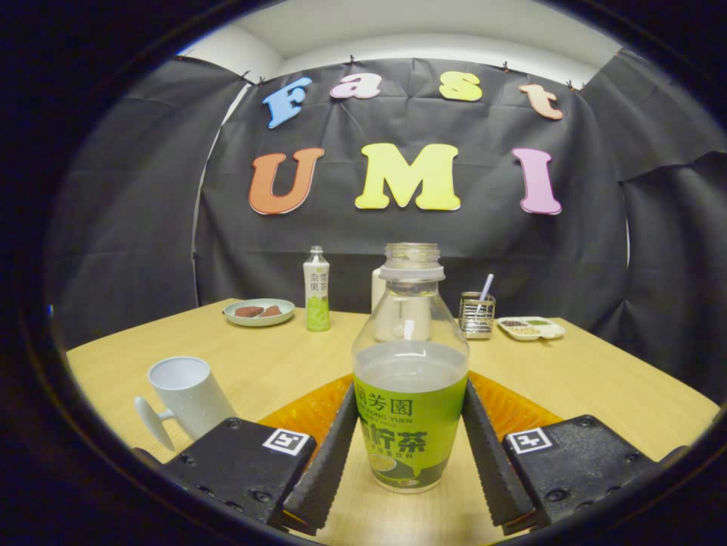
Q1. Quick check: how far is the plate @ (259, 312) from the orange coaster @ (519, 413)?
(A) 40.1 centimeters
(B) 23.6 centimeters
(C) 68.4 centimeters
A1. C

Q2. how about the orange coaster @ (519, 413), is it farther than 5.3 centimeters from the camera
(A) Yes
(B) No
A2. A

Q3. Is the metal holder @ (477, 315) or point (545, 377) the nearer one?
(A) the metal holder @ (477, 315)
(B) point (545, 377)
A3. B

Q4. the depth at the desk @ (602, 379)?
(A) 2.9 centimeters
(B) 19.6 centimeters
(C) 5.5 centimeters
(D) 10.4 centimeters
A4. B

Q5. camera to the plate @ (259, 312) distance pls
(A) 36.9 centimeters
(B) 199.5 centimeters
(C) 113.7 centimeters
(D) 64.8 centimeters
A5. D

